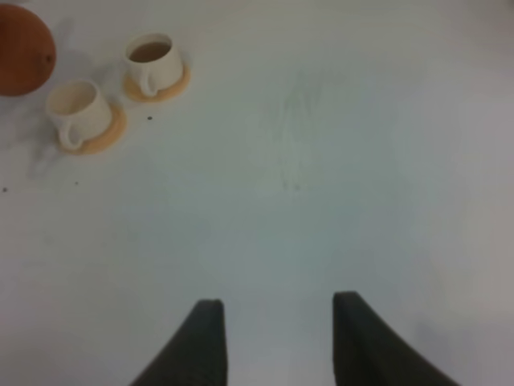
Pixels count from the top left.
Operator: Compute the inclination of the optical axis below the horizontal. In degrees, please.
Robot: approx. 52°
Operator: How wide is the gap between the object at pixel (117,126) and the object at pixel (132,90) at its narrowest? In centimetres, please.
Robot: approx. 2.3 cm
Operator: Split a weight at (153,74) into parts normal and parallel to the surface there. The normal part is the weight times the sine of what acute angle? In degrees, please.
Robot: approx. 4°
